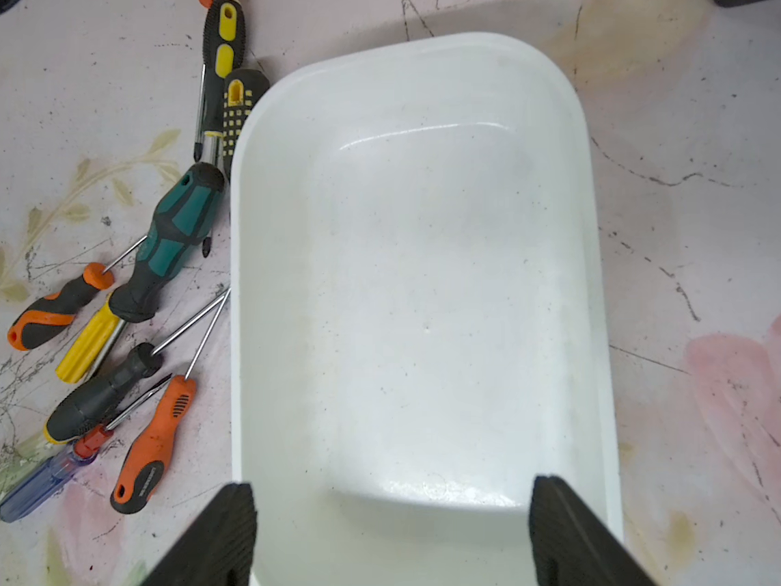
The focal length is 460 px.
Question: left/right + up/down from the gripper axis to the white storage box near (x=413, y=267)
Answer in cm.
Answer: It's 1.3 cm to the right and 4.1 cm down.

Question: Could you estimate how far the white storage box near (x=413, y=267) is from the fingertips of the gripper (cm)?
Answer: I'd put it at 17.3 cm.

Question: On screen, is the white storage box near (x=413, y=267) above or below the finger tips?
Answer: In the shot, the white storage box near (x=413, y=267) is above the finger tips.

